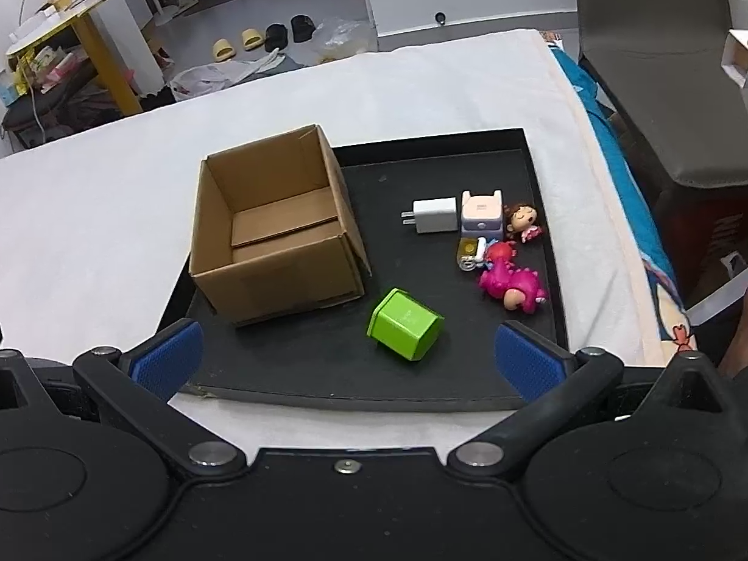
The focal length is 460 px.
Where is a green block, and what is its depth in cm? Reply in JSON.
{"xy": [400, 324], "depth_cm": 38.5}
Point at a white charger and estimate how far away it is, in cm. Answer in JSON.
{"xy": [430, 214], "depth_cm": 49.0}
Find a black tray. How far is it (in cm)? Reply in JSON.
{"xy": [319, 360], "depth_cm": 43.2}
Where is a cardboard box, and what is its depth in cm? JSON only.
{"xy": [271, 233], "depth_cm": 56.3}
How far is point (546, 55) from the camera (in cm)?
68.3
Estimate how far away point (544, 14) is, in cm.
160.0
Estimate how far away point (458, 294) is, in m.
0.446
